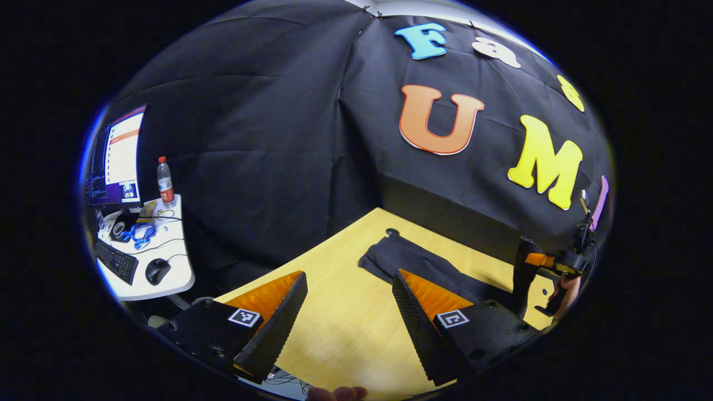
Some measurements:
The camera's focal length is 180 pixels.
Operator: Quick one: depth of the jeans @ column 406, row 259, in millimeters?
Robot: 468
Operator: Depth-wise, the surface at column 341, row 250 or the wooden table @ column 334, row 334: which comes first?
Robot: wooden table @ column 334, row 334
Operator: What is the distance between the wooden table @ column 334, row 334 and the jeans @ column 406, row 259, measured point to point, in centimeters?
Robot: 30.4
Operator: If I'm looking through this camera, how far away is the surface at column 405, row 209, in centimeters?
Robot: 74.0
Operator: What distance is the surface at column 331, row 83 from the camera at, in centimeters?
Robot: 60.2
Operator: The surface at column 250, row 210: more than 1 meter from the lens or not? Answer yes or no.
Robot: No
